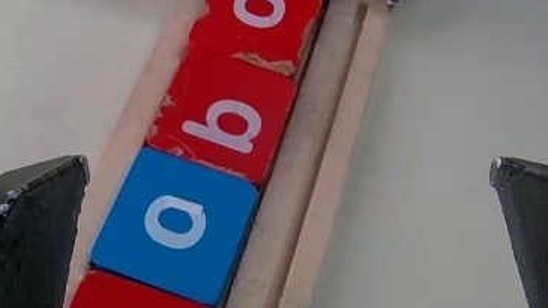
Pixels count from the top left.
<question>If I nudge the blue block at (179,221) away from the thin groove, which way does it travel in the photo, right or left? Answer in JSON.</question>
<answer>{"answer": "left"}</answer>
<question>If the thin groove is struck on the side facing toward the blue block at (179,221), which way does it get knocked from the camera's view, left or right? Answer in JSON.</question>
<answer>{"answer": "right"}</answer>
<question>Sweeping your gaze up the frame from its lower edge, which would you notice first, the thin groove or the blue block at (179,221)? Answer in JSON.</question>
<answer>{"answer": "the thin groove"}</answer>
